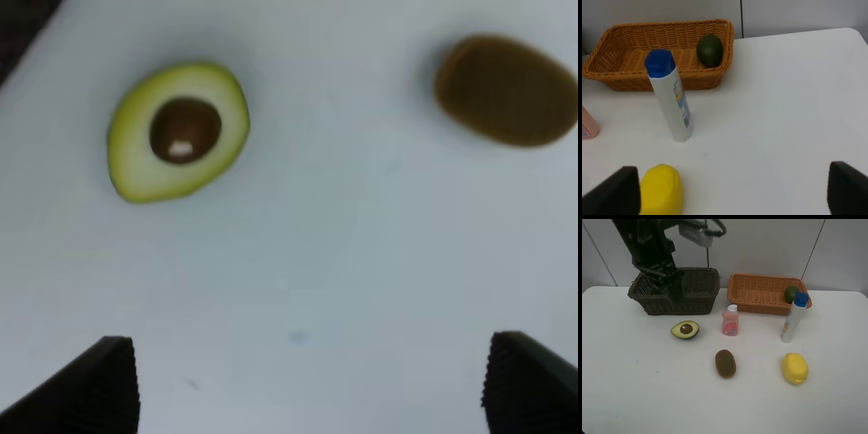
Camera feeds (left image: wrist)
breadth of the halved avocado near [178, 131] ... 7.4 centimetres
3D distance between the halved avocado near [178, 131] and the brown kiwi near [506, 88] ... 17.6 centimetres
